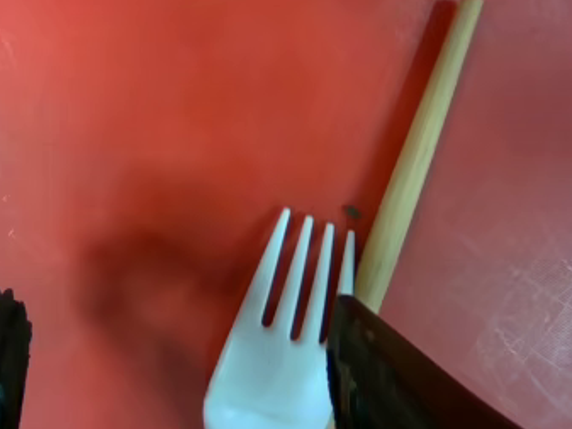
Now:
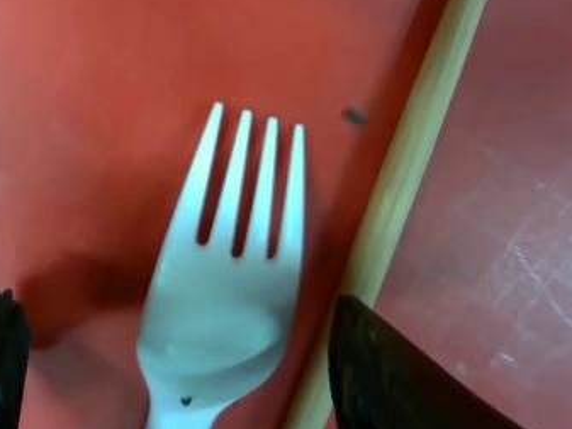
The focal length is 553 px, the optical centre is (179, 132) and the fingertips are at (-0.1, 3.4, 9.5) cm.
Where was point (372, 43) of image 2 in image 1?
[359, 150]
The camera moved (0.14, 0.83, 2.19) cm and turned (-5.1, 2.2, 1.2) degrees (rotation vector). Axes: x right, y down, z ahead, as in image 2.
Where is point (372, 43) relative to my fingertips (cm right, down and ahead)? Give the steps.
Same point in image 1: (359, 150)
Lens distortion: small
With the camera's turn undone = (359, 150) rotated by (5.1, -2.2, -1.2) degrees = (336, 97)
Disparity in y = 97 - 43 = 54 px
Pixels from centre = 97 - 132 = -35 px
Depth = (focal length × move down - pixels from centre × move ahead) / disparity = (553 × 0.83 - (-35) × 2.19) / 54 = (458.99 - (-76.65)) / 54 = 535.64 / 54 = 9.9 cm
Right of the camera = (x - centre x) × depth / focal length = (372 - 179) × 9.9 / 553 = 3.5 cm
Down from the camera = (y - centre y) × depth / focal length = (43 - 132) × 9.9 / 553 = -1.6 cm
Offset = (right, down, depth) - fingertips = (3.5, -1.6, 9.9) - (-0.1, 3.4, 9.5) = (3.6, -5.0, 0.4) cm
Between the fingers? no
